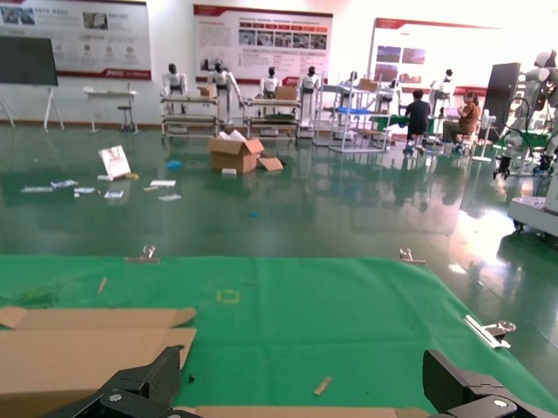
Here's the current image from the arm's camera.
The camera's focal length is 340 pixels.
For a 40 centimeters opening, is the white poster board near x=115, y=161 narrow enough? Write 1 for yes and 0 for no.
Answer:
1
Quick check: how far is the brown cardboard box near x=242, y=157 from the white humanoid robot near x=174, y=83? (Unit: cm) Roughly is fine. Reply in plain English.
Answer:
My estimate is 315 centimeters.
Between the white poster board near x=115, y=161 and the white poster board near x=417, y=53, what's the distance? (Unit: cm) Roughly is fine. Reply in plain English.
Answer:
That's roughly 551 centimeters.
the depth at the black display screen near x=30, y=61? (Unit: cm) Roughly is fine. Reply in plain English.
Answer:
Close to 604 centimeters.
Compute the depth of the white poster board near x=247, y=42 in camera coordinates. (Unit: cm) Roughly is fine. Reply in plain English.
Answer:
Around 629 centimeters.
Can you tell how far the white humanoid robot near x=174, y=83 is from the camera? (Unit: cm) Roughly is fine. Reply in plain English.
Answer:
Approximately 643 centimeters.
